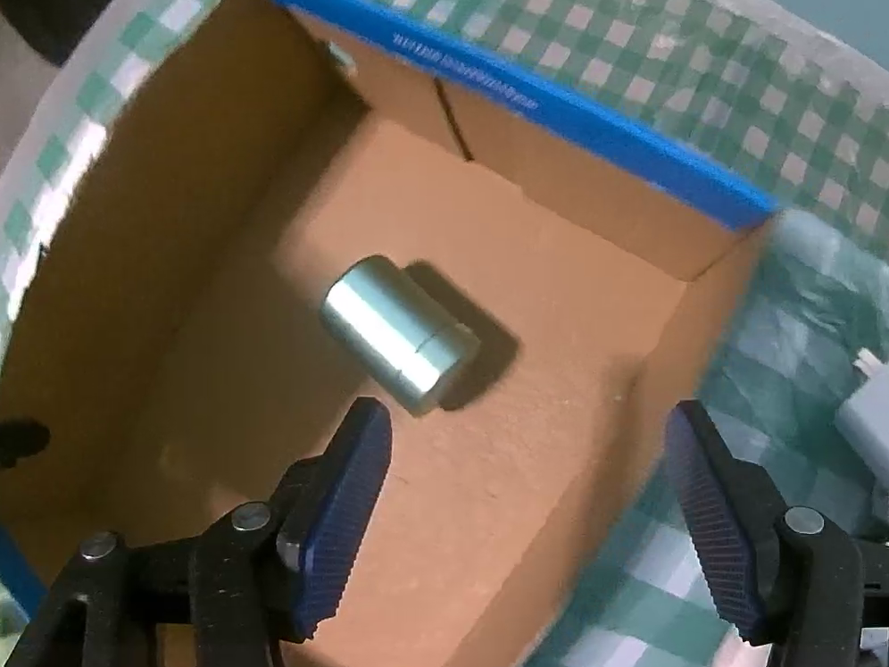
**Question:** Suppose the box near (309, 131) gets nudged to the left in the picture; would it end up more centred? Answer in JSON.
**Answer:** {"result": "no"}

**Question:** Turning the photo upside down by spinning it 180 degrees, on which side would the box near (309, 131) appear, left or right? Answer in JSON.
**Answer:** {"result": "right"}

